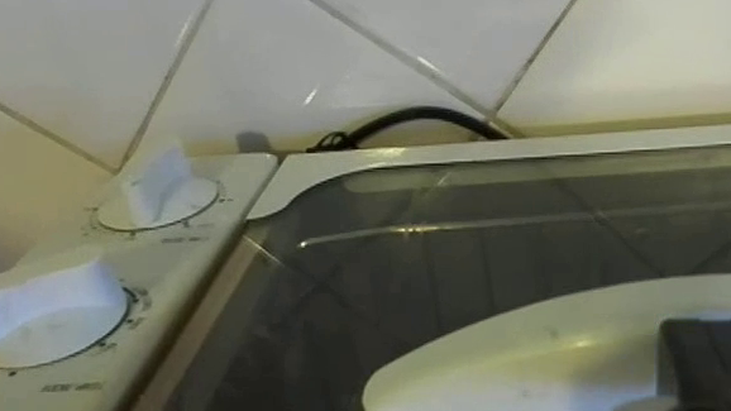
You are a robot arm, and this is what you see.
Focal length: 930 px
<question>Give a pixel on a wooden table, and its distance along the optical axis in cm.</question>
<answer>I can't find the wooden table in this picture.</answer>
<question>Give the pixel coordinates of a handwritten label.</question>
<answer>I don't see the handwritten label anywhere in the frame.</answer>
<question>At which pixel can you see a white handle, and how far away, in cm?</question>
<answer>[507, 364], 19 cm</answer>
